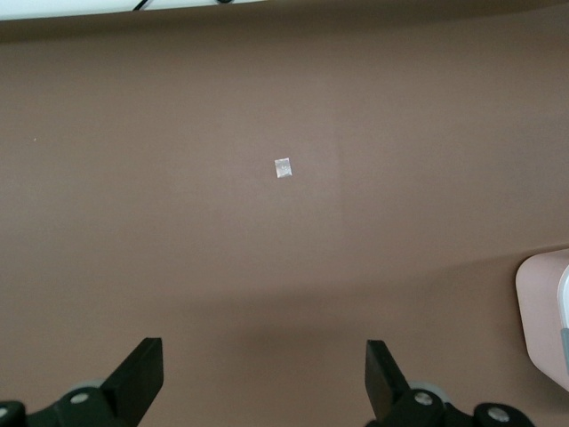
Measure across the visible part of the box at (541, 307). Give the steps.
Real size ~ 17.1 cm
Endpoints: (541, 253), (541, 371)
Size in the image = 371 - 253 = 118 px
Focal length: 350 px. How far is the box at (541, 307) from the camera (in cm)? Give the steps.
Distance = focal length * real size / size in the image = 350 * 17.1 / 118 = 50.7 cm
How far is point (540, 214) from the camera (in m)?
0.518
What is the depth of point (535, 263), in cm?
49.5
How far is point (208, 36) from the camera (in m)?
0.514
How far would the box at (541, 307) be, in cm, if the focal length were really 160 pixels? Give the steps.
Distance = focal length * real size / size in the image = 160 * 17.1 / 118 = 23.2 cm
